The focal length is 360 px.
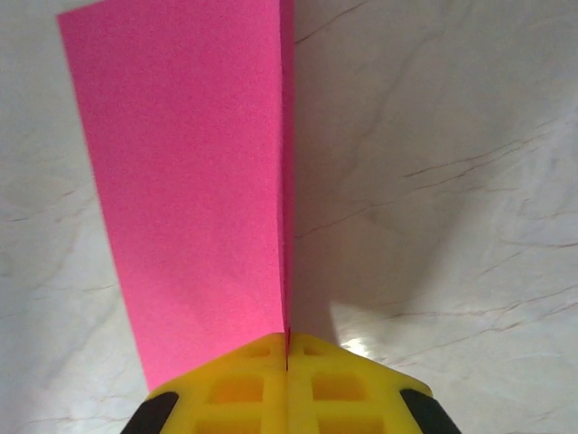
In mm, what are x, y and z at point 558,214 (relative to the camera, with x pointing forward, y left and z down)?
(93, -73, -1)

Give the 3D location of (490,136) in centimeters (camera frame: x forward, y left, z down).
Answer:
(9.3, -5.5, -2.2)

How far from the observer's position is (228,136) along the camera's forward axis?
0.111 meters

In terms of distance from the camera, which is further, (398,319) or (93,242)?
(93,242)

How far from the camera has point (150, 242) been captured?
0.126 metres

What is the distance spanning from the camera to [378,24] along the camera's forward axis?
9.5cm

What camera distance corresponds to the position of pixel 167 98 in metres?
0.114

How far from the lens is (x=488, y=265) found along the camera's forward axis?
0.099 meters

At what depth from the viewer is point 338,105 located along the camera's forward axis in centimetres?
10.2

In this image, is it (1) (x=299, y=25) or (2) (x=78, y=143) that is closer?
(1) (x=299, y=25)

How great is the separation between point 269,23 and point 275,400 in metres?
0.096

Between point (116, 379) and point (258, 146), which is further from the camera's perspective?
point (116, 379)

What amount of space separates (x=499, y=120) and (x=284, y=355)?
0.081m

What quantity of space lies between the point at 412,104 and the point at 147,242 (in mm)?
97

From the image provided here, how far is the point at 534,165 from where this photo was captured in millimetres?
92

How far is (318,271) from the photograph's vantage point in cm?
11.3

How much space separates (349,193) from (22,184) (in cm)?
12.5

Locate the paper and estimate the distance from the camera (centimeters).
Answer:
(191, 181), 11.7 centimeters
